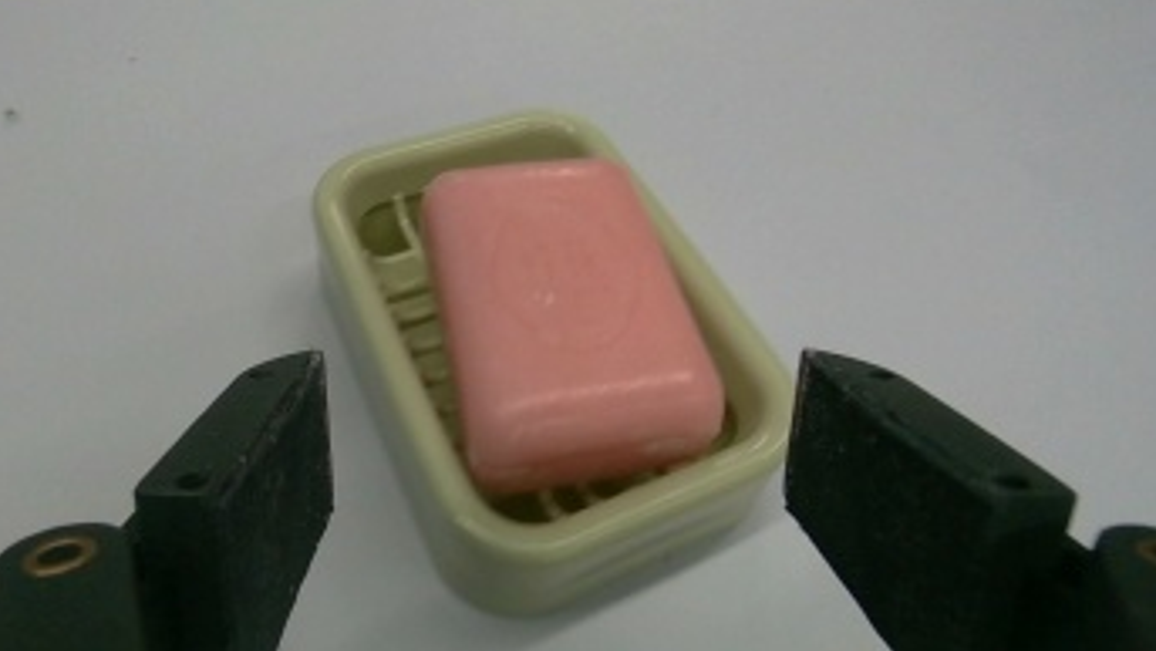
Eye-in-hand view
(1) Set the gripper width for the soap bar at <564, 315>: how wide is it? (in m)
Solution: 0.051 metres
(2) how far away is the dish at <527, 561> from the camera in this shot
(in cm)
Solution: 14.1 centimetres
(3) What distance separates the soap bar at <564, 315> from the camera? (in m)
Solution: 0.154 metres
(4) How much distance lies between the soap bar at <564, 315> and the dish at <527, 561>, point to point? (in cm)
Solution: 5.1 centimetres
